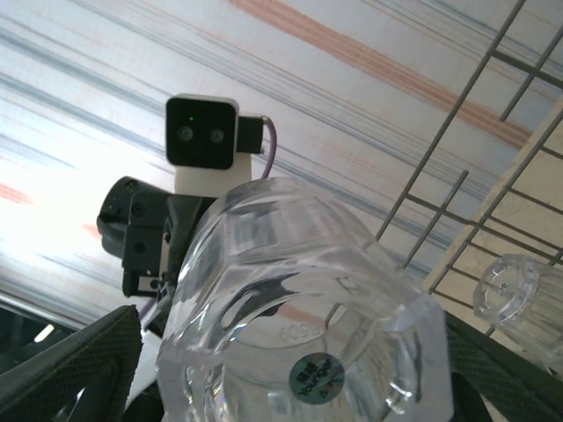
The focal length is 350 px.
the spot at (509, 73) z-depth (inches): 21.9
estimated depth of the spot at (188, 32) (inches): 22.7
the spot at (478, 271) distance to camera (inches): 20.4
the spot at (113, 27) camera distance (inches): 22.9
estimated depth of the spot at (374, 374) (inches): 3.1
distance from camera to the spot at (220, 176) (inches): 8.4
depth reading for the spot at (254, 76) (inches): 23.4
